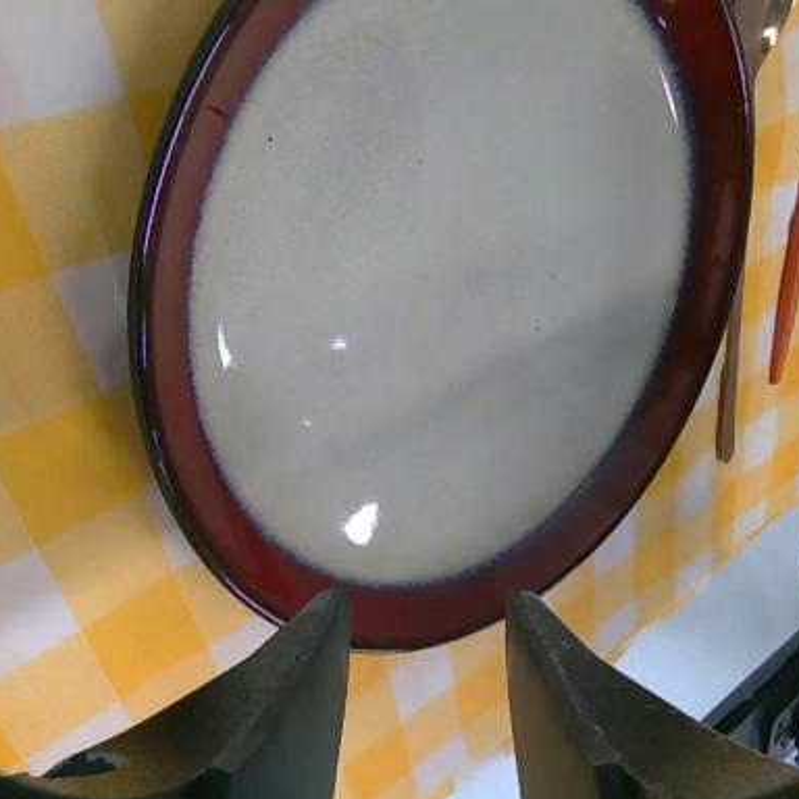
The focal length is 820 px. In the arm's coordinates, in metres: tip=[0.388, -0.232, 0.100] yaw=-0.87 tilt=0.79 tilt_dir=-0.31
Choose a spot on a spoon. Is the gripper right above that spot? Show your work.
Spoon: pixel (758, 32)
Where the gripper would land: (238, 477)
Error right in the image ≈ 0.186 m
Error up in the image ≈ 0.097 m
Image right, in the arm's axes = (cos(yaw), sin(yaw)) = (cos(-0.87), sin(-0.87)) = (0.645, -0.764)
Image up, in the arm's axes = (-sin(yaw), cos(yaw)) = (0.764, 0.645)
Move = error right × image right + error up × image up = 0.186 × (0.645, -0.764) + 0.097 × (0.764, 0.645) = (0.194, -0.080) m
Target = tip + move = (0.388, -0.232) + (0.194, -0.080) = (0.582, -0.312) m
Length of the move = √(0.194² + (-0.080)²) = 0.210 m
Lined up (within 0.02 m)? 0.210 ≥ 0.02, so no
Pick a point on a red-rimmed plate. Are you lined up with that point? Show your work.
Red-rimmed plate: pixel (417, 146)
Where the gripper would land: (238, 477)
Error right in the image ≈ 0.054 m
Error up in the image ≈ 0.071 m
Image right, in the arm's axes = (cos(yaw), sin(yaw)) = (cos(-0.87), sin(-0.87)) = (0.645, -0.764)
Image up, in the arm's axes = (-sin(yaw), cos(yaw)) = (0.764, 0.645)
Move = error right × image right + error up × image up = 0.054 × (0.645, -0.764) + 0.071 × (0.764, 0.645) = (0.089, 0.005) m
Target = tip + move = (0.388, -0.232) + (0.089, 0.005) = (0.477, -0.227) m
Length of the move = √(0.089² + 0.005²) = 0.089 m
Lined up (within 0.02 m)? 0.089 ≥ 0.02, so no
